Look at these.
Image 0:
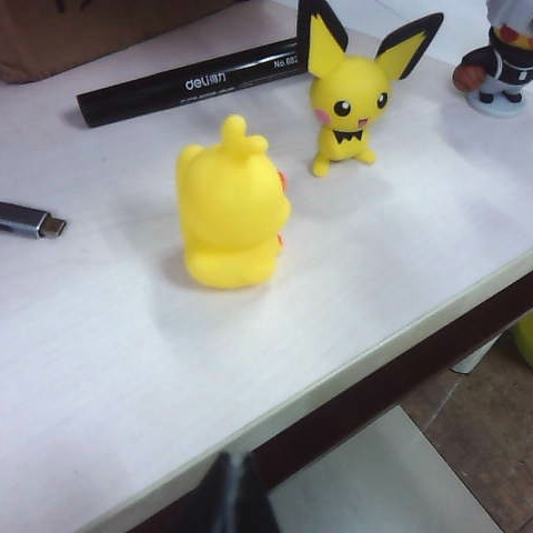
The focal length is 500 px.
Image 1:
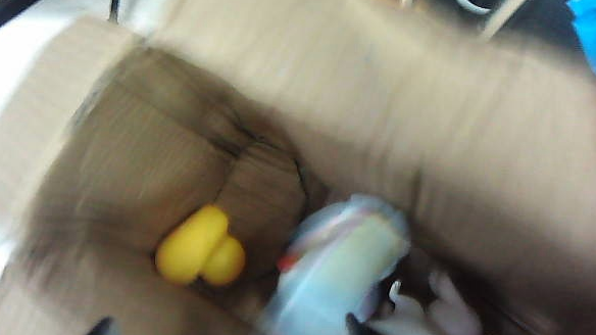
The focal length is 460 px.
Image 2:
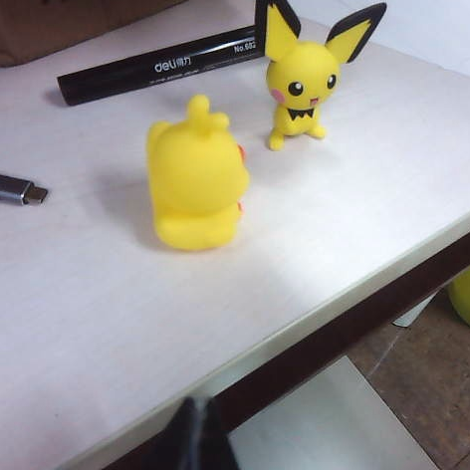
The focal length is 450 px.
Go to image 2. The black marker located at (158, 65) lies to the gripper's left.
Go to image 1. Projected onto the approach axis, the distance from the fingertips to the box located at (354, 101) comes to 80mm.
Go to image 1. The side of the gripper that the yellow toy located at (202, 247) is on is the left.
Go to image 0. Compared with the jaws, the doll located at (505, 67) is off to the right.
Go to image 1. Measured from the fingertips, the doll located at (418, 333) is 131mm away.
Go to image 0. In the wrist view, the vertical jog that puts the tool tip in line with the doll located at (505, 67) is 46mm up.
